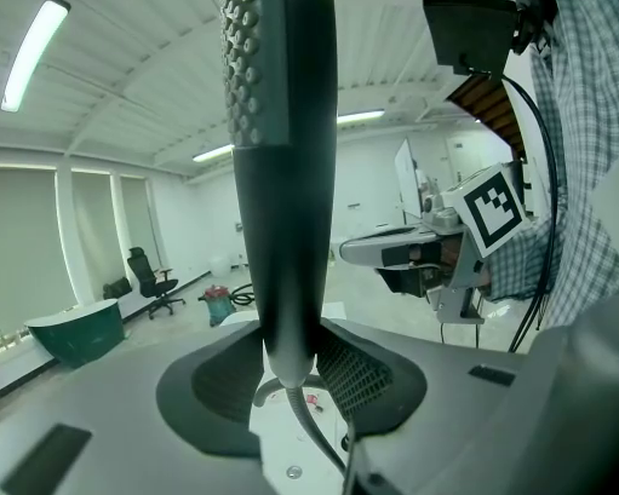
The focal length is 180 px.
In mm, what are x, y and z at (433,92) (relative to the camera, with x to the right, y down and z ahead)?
(2084, -2374, 2074)

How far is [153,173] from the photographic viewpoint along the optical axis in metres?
2.858

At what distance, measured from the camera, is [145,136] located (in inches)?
75.00

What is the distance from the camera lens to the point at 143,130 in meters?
1.732

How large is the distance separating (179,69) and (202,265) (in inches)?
164.89

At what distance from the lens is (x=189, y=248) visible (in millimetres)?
3848

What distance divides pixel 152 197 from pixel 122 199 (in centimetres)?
65.6

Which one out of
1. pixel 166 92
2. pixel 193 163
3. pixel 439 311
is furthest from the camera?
pixel 193 163

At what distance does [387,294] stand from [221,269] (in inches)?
139.10

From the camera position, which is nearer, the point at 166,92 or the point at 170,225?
the point at 166,92

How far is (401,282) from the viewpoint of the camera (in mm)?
224

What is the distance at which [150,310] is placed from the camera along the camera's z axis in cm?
229.4

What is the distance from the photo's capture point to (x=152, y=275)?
243.6 centimetres

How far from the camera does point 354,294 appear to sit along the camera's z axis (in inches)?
93.75

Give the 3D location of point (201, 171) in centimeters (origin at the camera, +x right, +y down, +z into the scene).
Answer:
(-276.5, -195.6, 395.7)

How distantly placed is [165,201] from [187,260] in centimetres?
146.6

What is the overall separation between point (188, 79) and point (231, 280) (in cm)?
363.1

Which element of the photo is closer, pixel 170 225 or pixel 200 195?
pixel 170 225

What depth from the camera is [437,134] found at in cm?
354.4

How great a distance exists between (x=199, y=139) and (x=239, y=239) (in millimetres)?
2536

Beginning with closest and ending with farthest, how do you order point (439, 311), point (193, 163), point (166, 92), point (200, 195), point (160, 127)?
point (439, 311) → point (166, 92) → point (160, 127) → point (193, 163) → point (200, 195)

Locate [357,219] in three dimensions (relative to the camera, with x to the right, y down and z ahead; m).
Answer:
(1.136, -0.636, 4.219)

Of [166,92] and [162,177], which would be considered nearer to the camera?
[166,92]
